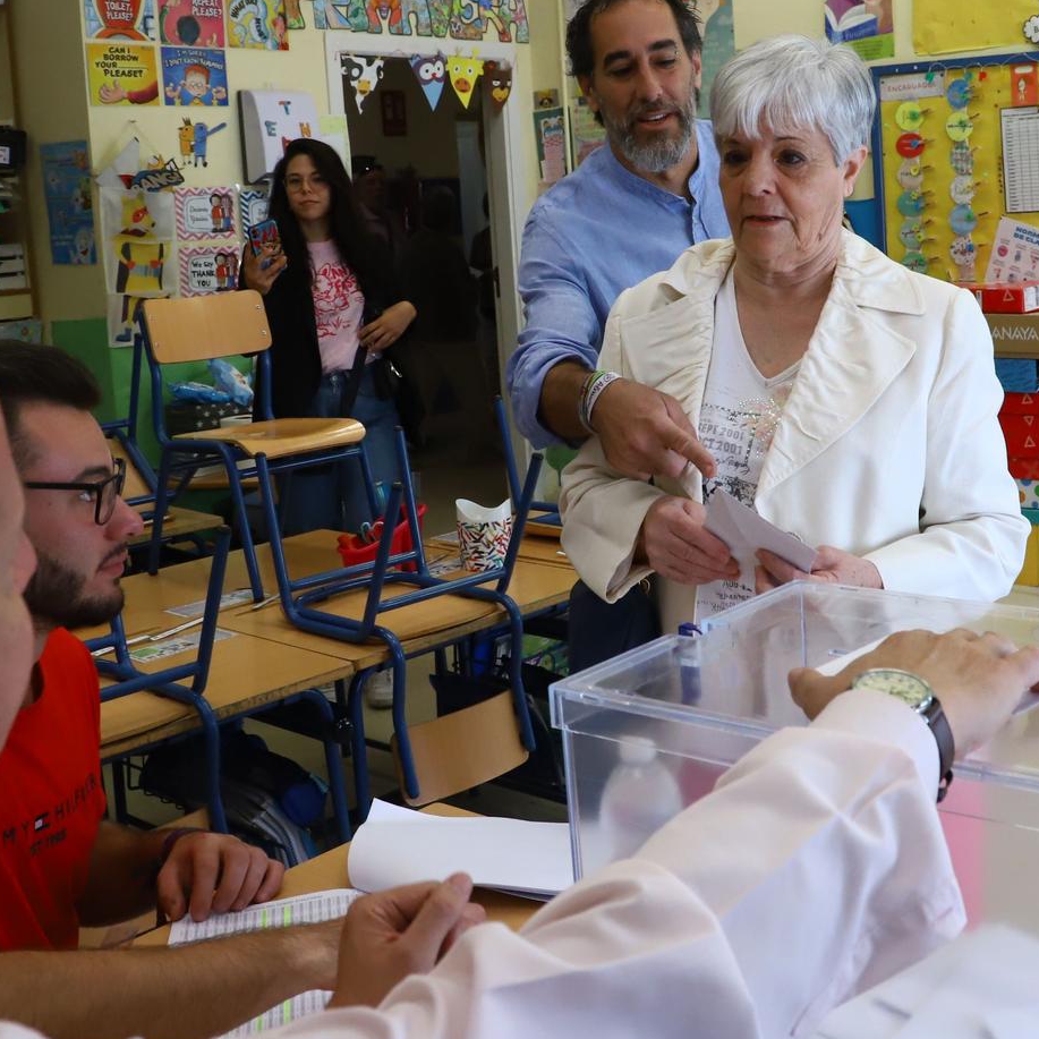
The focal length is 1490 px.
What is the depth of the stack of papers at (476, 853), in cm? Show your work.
Edges: (349, 844), (571, 854)
Actual size ≈ 23.3 cm
Size in pixels = √((571 - 349)² + (854 - 844)²) = 222 px
Depth = focal length · actual size / size in pixels = 1490 · 23.3 / 222 = 156.4 cm
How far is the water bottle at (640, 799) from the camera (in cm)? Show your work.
Edges: (649, 738), (605, 863)
Actual size ≈ 10.7 cm
Size in pixels = √((649 - 605)² + (863 - 738)²) = 133 px
Depth = focal length · actual size / size in pixels = 1490 · 10.7 / 133 = 119.9 cm
